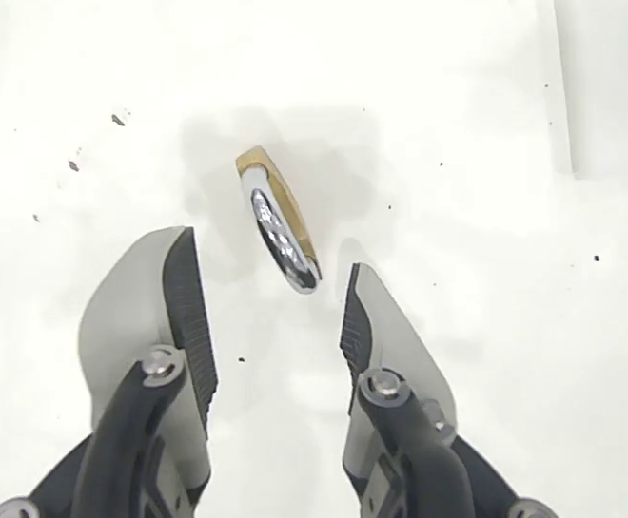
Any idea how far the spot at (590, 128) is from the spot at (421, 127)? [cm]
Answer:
Around 6.2 cm
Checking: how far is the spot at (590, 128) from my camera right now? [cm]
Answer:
Around 16.9 cm
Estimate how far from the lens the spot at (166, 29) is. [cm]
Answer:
Around 15.2 cm
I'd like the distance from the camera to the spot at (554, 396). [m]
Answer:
Around 0.202 m
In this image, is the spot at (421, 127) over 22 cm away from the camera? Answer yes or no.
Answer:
No
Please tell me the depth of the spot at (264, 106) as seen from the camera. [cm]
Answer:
Around 16.1 cm
